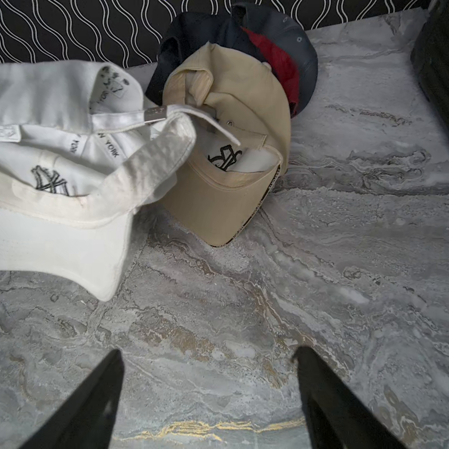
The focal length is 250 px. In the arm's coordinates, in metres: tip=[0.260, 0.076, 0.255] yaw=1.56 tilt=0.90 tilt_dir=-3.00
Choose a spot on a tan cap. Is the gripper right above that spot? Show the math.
Tan cap: at (226, 202)
Where the gripper would land: (250, 348)
Gap right in the image ≈ -0.022 m
Gap up in the image ≈ 0.169 m
Image right, in the arm's axes = (cos(yaw), sin(yaw)) = (cos(1.56), sin(1.56)) = (0.011, 1.000)
Image up, in the arm's axes = (-sin(yaw), cos(yaw)) = (-1.000, 0.011)
Move = gap right × image right + gap up × image up = -0.022 × (0.011, 1.000) + 0.169 × (-1.000, 0.011) = (-0.169, -0.020) m
Target = tip + move = (0.260, 0.076) + (-0.169, -0.020) = (0.091, 0.056) m
Distance to move = √((-0.169)² + (-0.020)²) = 0.170 m
Lined up (within 0.02 m)? 0.170 ≥ 0.02, so no
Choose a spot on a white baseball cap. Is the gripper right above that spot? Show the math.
White baseball cap: at (20, 229)
Where the gripper would land: (250, 348)
Gap right in the image ≈ -0.212 m
Gap up in the image ≈ 0.099 m
Image right, in the arm's axes = (cos(yaw), sin(yaw)) = (cos(1.56), sin(1.56)) = (0.011, 1.000)
Image up, in the arm's axes = (-sin(yaw), cos(yaw)) = (-1.000, 0.011)
Move = gap right × image right + gap up × image up = -0.212 × (0.011, 1.000) + 0.099 × (-1.000, 0.011) = (-0.101, -0.211) m
Target = tip + move = (0.260, 0.076) + (-0.101, -0.211) = (0.159, -0.135) m
Distance to move = √((-0.101)² + (-0.211)²) = 0.234 m
Lined up (within 0.02 m)? 0.234 ≥ 0.02, so no
